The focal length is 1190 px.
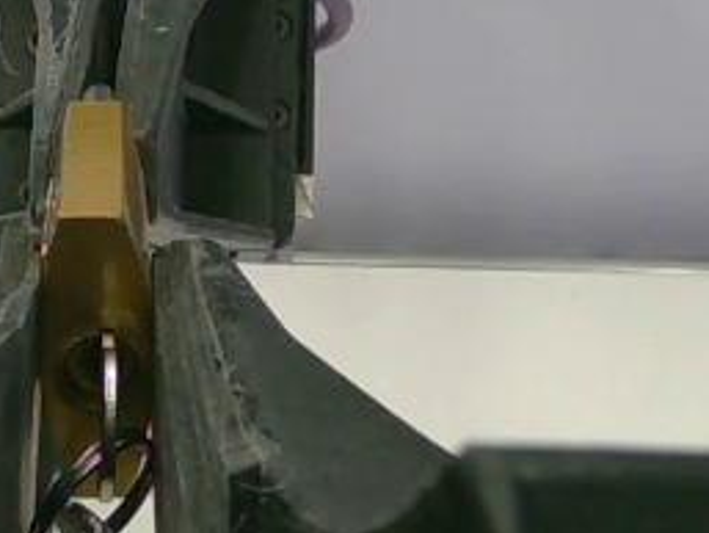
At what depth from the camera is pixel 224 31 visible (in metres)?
0.223

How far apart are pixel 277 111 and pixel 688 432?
0.521 metres

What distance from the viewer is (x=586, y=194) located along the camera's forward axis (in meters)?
0.819

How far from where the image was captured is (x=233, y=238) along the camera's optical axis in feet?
0.739

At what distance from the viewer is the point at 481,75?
0.766 m

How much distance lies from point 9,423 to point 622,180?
754mm

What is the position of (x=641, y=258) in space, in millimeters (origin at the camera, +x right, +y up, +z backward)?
(185, 9, -849)

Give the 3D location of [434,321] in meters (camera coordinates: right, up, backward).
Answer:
(0.046, -0.033, -0.782)

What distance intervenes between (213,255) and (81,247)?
0.56 inches

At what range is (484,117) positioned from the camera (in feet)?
2.583

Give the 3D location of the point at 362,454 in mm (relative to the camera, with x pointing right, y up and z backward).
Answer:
(0, -12, -80)

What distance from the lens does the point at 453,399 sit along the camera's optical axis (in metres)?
0.732

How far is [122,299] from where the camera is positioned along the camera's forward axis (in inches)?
4.97

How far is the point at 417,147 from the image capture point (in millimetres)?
811

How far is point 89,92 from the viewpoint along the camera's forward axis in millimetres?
176
